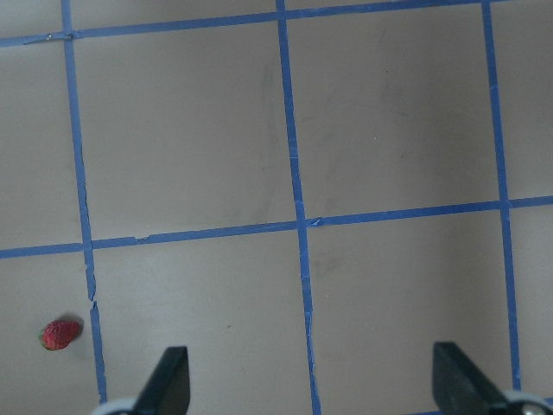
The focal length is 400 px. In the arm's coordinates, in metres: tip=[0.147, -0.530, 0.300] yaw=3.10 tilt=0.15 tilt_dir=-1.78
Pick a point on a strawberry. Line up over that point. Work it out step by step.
Strawberry: pixel (56, 336)
Where the gripper would land: (285, 271)
Gap right in the picture ~ -0.247 m
Gap up in the picture ~ -0.061 m
Picture right, in the arm's axes = (cos(yaw), sin(yaw)) = (cos(3.10), sin(3.10)) = (-0.999, 0.042)
Picture up, in the arm's axes = (-sin(yaw), cos(yaw)) = (-0.042, -0.999)
Move = gap right * picture right + gap up * picture up = -0.247 * (-0.999, 0.042) + (-0.061) * (-0.042, -0.999) = (0.249, 0.051) m
New position = tip + move = (0.147, -0.530) + (0.249, 0.051) = (0.396, -0.479) m
Length of the move = sqrt(0.249**2 + 0.051**2) = 0.254 m
Lined up before the move (within 0.02 m)? 0.254 >= 0.02, so no
